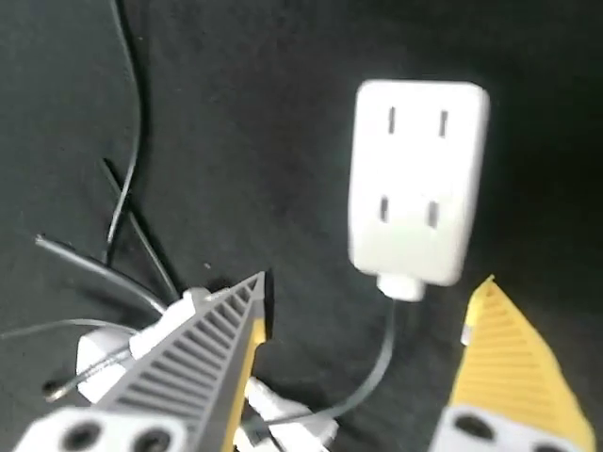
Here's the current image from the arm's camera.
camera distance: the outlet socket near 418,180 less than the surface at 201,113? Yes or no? Yes.
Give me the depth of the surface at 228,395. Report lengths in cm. About 9.1 centimetres.
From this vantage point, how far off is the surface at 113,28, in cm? About 19.0 centimetres.
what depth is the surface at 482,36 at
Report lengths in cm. About 11.8 centimetres.
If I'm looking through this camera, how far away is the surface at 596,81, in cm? About 10.7 centimetres.
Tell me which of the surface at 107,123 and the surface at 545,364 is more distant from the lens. The surface at 107,123.
